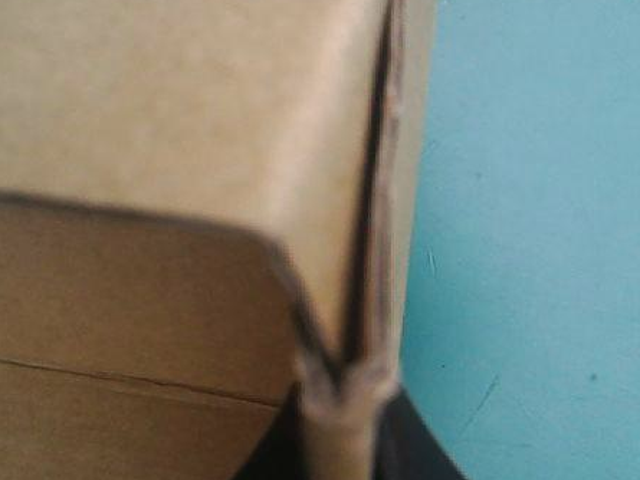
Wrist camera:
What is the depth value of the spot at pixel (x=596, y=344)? Roughly 0.269 m
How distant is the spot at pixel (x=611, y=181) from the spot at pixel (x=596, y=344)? Roughly 0.062 m
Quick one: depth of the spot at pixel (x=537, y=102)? Roughly 0.271 m
